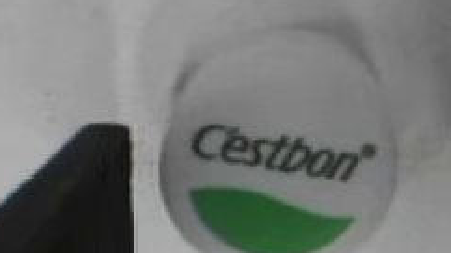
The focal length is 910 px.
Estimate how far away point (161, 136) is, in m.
0.12
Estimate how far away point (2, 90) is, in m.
0.12
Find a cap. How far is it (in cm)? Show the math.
Pixel: (273, 173)
Opposite edges: (161, 149), (396, 149)
Apparent span = 396 - 161 = 235 px
Real span ≈ 2.8 cm
Depth = focal length × real span / apparent span = 910 × 2.8 / 235 = 10.8 cm
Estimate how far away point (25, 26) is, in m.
0.12
